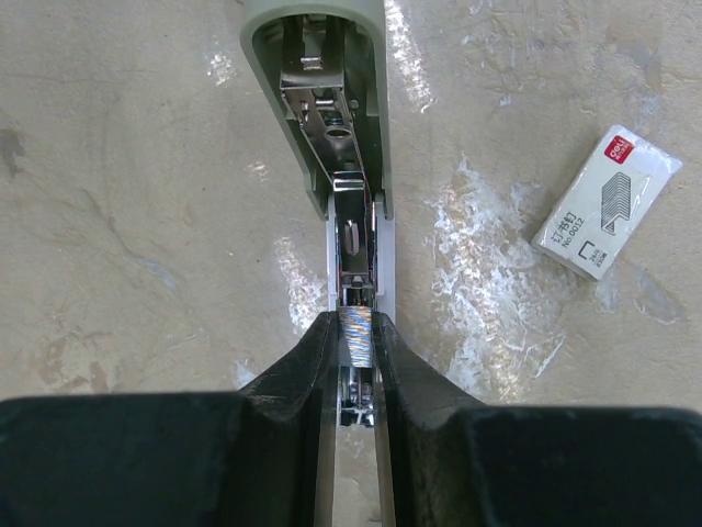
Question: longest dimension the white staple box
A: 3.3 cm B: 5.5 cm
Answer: B

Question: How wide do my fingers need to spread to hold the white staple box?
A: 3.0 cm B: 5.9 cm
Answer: A

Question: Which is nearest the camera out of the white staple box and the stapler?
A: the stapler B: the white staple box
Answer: A

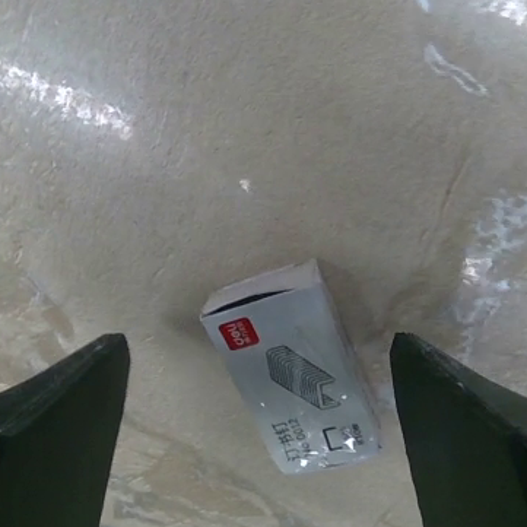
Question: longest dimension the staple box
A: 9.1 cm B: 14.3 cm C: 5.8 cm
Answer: C

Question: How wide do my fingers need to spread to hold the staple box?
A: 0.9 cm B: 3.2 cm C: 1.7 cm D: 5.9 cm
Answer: B

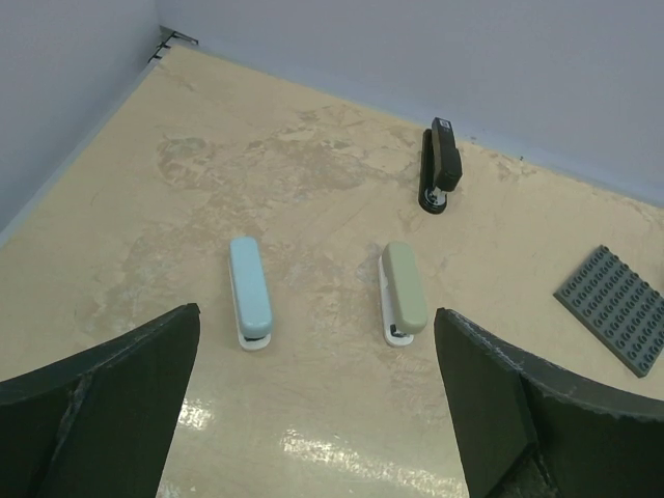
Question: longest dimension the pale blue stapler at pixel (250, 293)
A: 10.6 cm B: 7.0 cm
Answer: A

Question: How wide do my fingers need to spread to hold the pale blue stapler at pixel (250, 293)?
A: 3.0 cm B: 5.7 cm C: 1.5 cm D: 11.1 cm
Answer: A

